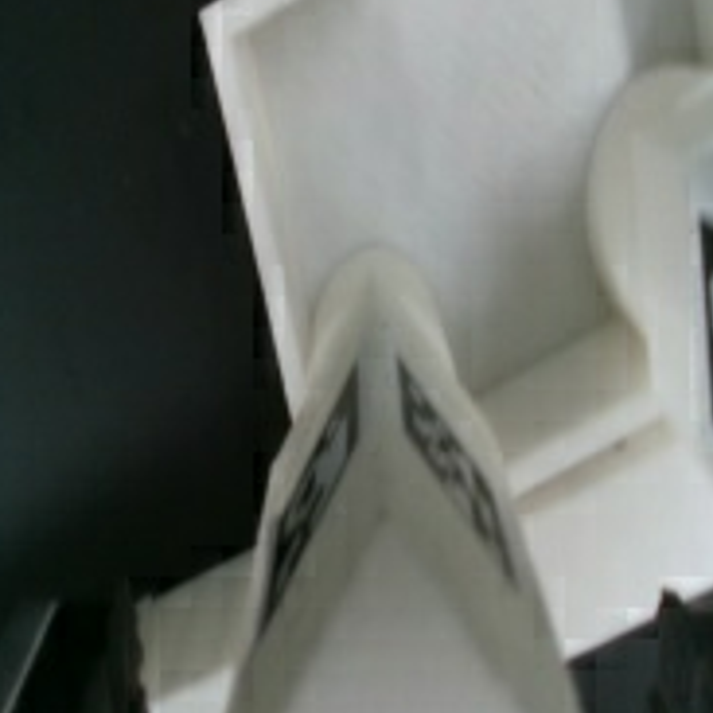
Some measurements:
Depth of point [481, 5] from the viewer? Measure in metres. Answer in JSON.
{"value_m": 0.137}
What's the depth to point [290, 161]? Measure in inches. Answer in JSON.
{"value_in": 5.6}
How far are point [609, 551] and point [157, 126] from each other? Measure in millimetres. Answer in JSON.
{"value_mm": 113}
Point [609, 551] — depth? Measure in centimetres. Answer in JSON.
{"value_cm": 13.2}
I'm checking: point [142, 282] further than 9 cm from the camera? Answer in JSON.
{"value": true}
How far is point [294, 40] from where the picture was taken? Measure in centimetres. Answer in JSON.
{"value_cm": 13.7}
